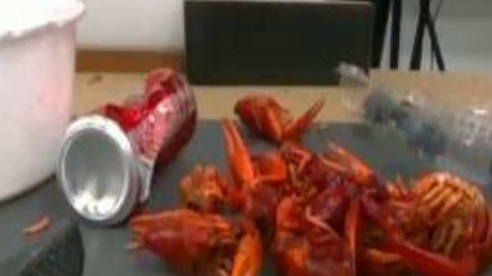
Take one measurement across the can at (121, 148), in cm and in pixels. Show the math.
Real size ≈ 12.6 cm
Edges: (68, 202), (187, 83)
Apparent size = √((187 - 68)² + (202 - 83)²) = 168 px
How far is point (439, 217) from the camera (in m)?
0.38
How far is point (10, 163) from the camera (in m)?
0.41
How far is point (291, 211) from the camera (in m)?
0.35
